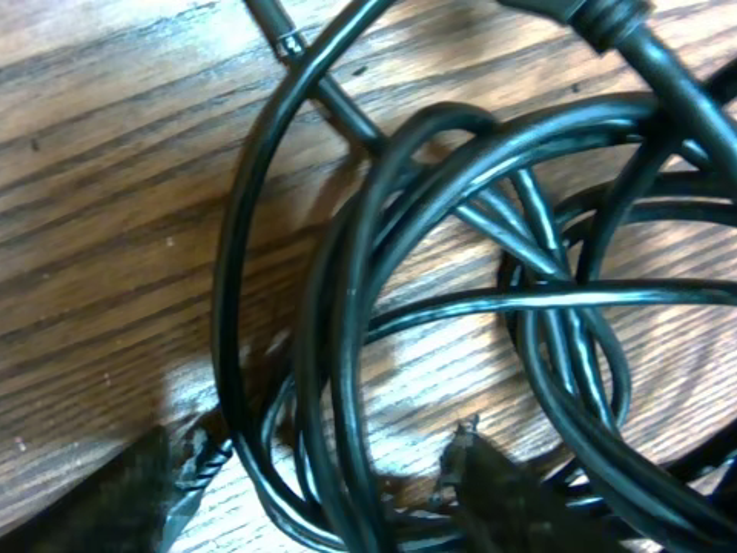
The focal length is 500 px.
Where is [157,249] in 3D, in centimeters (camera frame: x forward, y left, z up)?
(8.8, 3.9, 0.5)

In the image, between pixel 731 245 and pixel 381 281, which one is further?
pixel 731 245

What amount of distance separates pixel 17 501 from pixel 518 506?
0.09 m

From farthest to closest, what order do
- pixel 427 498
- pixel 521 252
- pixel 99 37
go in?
pixel 427 498 > pixel 521 252 > pixel 99 37

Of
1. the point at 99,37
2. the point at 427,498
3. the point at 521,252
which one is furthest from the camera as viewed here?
the point at 427,498

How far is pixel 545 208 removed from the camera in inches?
3.88

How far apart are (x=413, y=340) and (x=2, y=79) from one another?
0.294ft

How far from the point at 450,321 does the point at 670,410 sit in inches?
3.06

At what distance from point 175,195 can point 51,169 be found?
20mm

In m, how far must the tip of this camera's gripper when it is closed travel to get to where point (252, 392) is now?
0.02

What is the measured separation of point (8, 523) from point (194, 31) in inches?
3.96

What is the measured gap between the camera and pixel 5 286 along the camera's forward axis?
8.1 cm

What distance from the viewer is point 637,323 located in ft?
0.43

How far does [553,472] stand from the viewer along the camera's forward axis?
0.444ft

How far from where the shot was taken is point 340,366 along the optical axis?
0.253ft

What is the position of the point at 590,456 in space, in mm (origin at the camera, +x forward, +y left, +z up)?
(102, -43, -36)

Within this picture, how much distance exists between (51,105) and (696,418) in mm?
176

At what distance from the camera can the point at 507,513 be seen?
71 millimetres

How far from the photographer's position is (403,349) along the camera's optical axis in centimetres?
11.1

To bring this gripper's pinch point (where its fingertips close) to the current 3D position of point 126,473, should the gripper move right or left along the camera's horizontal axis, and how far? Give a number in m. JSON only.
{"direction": "left", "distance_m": 0.025}

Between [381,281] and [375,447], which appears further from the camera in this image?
[375,447]

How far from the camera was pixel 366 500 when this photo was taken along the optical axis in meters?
0.08

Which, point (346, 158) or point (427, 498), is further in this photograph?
point (427, 498)

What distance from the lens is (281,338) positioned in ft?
0.33

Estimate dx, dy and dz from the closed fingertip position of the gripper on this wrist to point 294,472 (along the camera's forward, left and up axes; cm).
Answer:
(1.6, 0.7, -1.0)

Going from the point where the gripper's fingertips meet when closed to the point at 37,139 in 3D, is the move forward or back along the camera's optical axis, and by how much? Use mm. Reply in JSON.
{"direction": "back", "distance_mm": 18}

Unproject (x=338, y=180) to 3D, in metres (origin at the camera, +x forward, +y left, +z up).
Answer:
(0.095, 0.006, 0.018)
